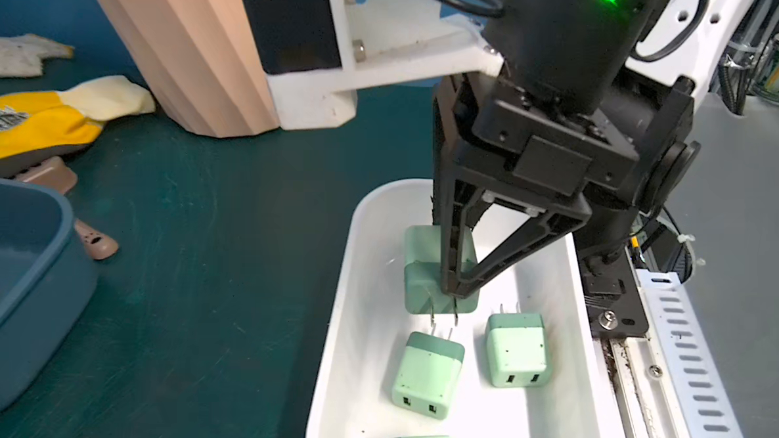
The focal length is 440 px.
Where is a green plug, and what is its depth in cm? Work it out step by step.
Pixel: (513, 329)
Endpoints: (487, 351), (545, 348)
Apparent size = √((545 - 487)² + (351 - 348)²) = 58 px
Actual size ≈ 4.0 cm
Depth = focal length · actual size / apparent size = 440 · 4.0 / 58 = 30.3 cm
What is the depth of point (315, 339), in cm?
32.3
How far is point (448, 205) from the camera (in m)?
0.219
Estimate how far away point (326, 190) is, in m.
0.414
